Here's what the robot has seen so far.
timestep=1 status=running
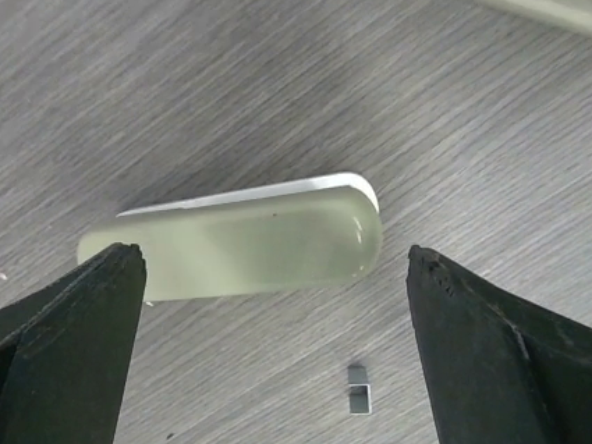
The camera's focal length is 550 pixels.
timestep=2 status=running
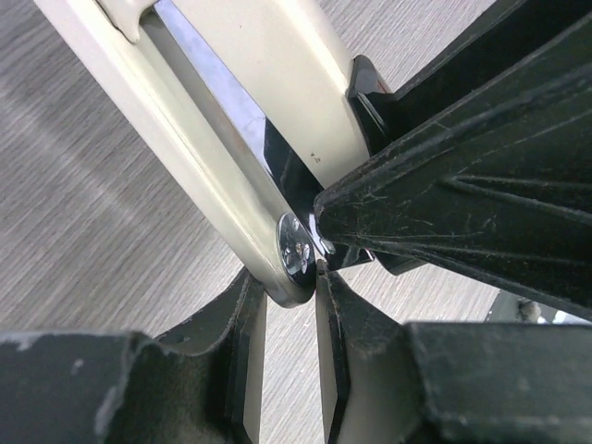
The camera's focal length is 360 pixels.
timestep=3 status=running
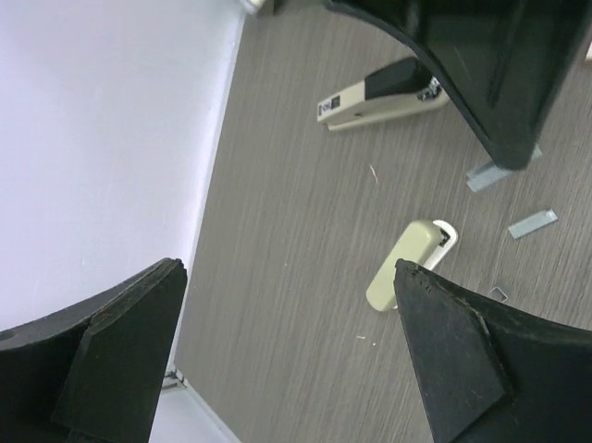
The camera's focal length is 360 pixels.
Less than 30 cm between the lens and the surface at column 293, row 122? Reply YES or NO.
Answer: NO.
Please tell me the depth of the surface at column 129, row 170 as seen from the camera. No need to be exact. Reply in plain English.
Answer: Estimated at 57 cm.
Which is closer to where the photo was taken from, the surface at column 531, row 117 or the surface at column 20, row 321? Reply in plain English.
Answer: It's the surface at column 531, row 117.
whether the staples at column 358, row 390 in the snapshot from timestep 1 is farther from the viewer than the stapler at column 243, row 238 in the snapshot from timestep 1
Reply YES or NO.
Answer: YES.
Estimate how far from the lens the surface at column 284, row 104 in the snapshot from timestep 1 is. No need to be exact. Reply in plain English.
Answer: Maybe 21 cm.
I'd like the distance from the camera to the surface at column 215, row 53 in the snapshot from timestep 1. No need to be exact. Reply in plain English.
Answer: That's 21 cm.
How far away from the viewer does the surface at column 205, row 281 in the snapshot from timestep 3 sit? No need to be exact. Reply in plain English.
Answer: 63 cm.
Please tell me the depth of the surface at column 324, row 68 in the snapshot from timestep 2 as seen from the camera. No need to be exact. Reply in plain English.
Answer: Roughly 8 cm.
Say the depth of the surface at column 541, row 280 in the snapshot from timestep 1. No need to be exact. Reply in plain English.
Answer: The surface at column 541, row 280 in the snapshot from timestep 1 sits about 22 cm away.
